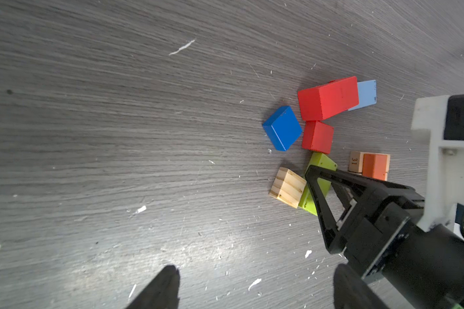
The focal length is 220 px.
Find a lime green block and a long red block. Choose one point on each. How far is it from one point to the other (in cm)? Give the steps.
Lime green block: at (319, 159), depth ≈ 23.4 cm
Long red block: at (326, 100), depth ≈ 21.3 cm
Gap across the image ≈ 5.4 cm
Depth gap = 23.4 − 21.3 = 2.1 cm
Total distance = √(gap across the image² + depth gap²) = √(5.4² + 2.1²) = 5.8 cm
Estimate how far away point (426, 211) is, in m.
0.147
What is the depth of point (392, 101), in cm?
33.5
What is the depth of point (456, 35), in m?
0.452
